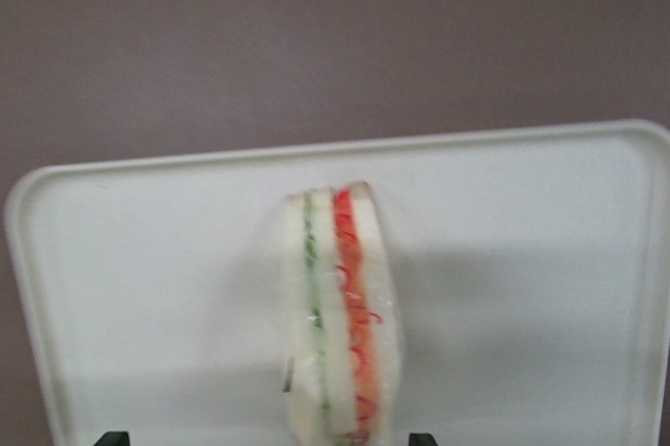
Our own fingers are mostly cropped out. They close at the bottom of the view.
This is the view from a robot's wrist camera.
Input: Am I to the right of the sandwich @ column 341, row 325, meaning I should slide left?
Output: No.
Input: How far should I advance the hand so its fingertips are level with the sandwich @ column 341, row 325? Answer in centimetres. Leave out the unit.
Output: 6.9
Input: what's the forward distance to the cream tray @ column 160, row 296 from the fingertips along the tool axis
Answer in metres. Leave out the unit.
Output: 0.127
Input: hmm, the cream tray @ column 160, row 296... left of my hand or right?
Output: left
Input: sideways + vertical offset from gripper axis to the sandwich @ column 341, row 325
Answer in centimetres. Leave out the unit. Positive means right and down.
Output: [2.9, -2.4]
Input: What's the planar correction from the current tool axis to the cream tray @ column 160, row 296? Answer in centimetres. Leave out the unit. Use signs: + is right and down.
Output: [-7.7, -2.7]
